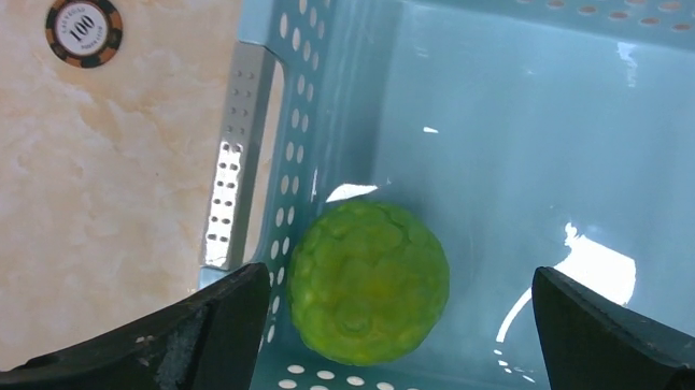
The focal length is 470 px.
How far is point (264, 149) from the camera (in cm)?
21.0
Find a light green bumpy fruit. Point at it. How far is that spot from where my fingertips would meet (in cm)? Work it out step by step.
Where the fingertips would meet: pixel (397, 279), depth: about 14.9 cm
Light green bumpy fruit: pixel (369, 282), depth: about 18.6 cm
Forward = object depth - fingertip depth = 18.6 - 14.9 = 3.7 cm
Right of the fingertips: about -1.1 cm
Down from the fingertips: about 0.6 cm
Straight-line distance = sqrt(forward^2 + right^2 + down^2) = sqrt(3.7^2 + (-1.1)^2 + 0.6^2) = 3.9 cm
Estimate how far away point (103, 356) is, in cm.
7.8
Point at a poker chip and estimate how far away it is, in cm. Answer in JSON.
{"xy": [84, 28], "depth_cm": 24.2}
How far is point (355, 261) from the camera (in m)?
0.188
